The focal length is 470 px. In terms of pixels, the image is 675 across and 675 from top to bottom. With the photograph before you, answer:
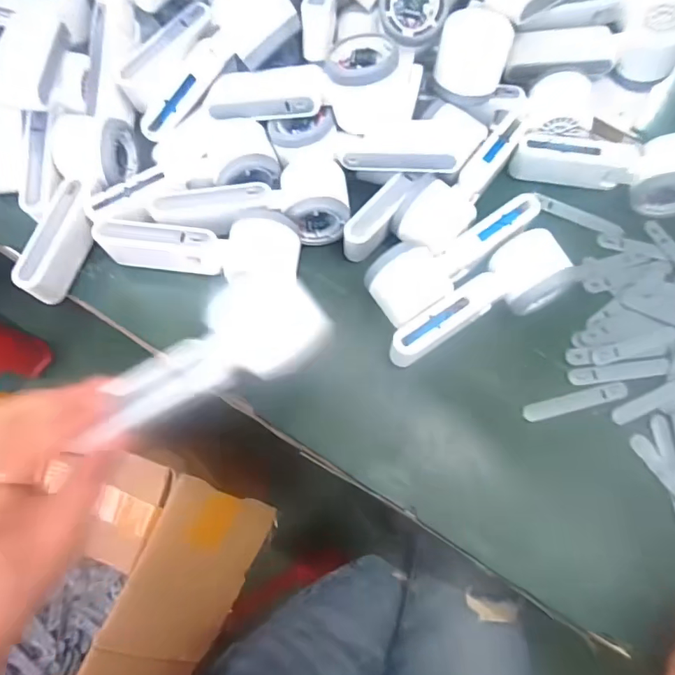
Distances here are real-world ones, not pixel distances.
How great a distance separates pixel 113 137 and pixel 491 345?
0.366m

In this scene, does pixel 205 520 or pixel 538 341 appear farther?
pixel 205 520

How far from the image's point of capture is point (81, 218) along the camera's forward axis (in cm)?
40.3

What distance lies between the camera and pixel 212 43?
0.415 metres

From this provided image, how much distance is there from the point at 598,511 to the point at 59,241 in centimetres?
48.9

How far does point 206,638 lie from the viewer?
0.561 metres

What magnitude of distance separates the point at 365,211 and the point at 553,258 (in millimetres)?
160

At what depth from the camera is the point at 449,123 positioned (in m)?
0.433

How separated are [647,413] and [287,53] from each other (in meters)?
0.444

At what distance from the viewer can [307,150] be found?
424 mm

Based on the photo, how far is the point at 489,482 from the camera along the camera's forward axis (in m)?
0.371

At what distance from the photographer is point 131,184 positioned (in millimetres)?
413

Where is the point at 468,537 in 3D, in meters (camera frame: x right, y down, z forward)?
(0.102, 0.157, 0.356)

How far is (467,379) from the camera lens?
1.290 ft

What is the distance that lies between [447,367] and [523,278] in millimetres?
96

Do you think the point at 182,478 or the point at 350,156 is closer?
the point at 350,156

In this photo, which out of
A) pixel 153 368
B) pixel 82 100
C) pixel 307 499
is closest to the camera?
pixel 153 368

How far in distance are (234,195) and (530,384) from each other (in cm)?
29.6

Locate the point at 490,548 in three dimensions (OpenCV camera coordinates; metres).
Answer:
(0.118, 0.165, 0.354)

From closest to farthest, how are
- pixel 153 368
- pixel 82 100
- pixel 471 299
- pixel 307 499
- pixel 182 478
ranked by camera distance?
pixel 153 368 < pixel 471 299 < pixel 82 100 < pixel 182 478 < pixel 307 499

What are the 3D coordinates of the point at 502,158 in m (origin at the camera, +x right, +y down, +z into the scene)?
(0.146, -0.156, 0.433)

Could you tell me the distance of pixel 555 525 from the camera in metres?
0.364
